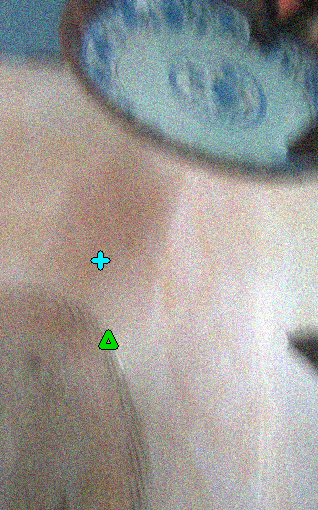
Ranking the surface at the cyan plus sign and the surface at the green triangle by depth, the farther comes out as the surface at the cyan plus sign.
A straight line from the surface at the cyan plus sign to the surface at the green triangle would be 2.2 in long.
